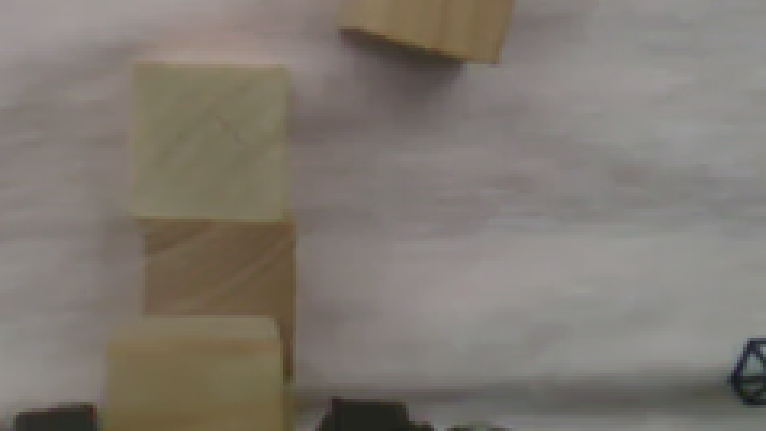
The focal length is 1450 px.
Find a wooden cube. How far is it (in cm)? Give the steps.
Position in the image: (207, 104)
Opposite edges: (210, 65), (210, 220)
Size in the image = 220 - 65 = 155 px
Actual size ~ 3.0 cm
Distance = focal length * actual size / size in the image = 1450 * 3.0 / 155 = 28.1 cm
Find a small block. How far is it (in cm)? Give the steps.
Position in the image: (220, 265)
Opposite edges: (143, 295), (294, 295)
Size in the image = 294 - 143 = 151 px
Actual size ~ 2.9 cm
Distance = focal length * actual size / size in the image = 1450 * 2.9 / 151 = 27.8 cm
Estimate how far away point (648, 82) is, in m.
0.310
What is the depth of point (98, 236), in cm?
30.6
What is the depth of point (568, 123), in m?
0.309
